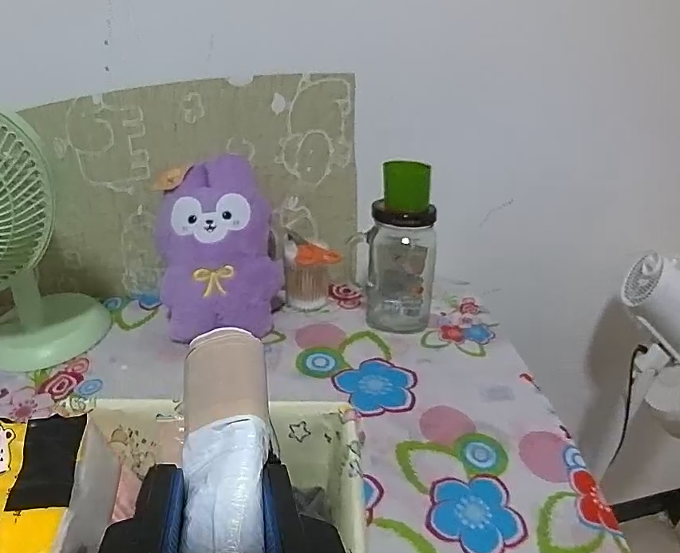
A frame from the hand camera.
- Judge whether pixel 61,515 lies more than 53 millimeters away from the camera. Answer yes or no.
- Yes.
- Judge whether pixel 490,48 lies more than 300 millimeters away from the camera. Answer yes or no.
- Yes.
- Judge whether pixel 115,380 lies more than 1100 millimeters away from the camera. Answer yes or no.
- No.
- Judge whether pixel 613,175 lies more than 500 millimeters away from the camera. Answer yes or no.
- Yes.
